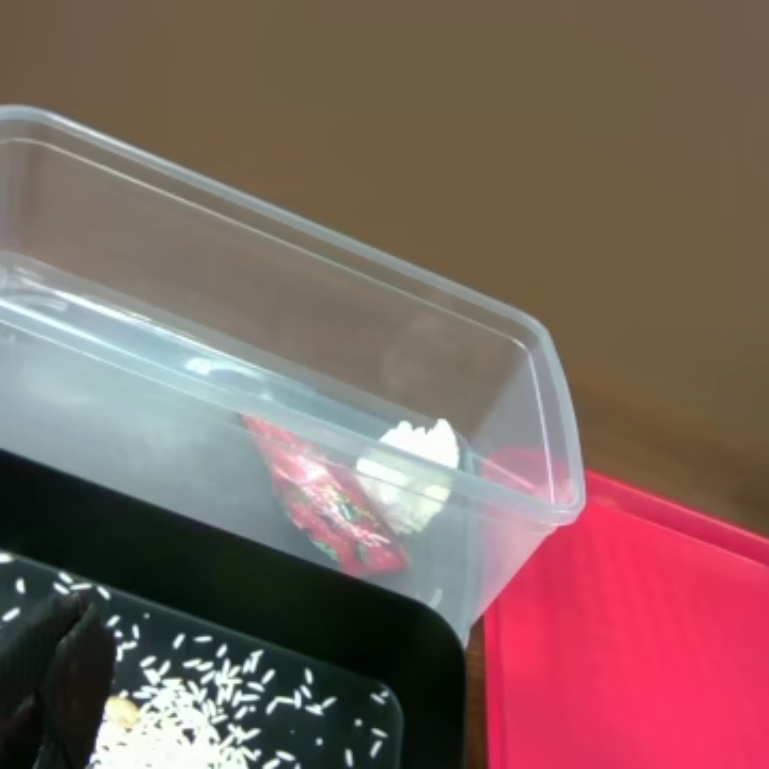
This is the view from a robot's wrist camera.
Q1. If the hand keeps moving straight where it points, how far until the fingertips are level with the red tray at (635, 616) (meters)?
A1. Roughly 0.222 meters.

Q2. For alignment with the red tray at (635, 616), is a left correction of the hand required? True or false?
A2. False.

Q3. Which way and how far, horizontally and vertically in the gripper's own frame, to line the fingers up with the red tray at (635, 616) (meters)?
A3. Right: 0.108 meters, then down: 0.215 meters.

